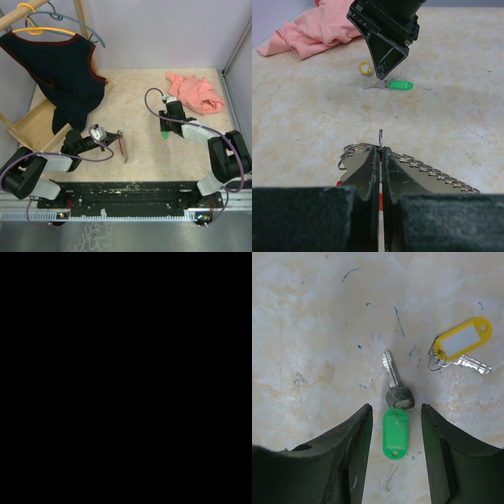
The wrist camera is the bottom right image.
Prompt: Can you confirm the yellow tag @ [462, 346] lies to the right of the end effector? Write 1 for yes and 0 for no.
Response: 1

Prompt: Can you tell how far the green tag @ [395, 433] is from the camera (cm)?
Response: 17.6 cm

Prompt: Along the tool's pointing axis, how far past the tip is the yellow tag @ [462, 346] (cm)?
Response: 4.6 cm

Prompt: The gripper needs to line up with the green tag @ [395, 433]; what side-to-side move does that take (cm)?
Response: 0.3 cm left

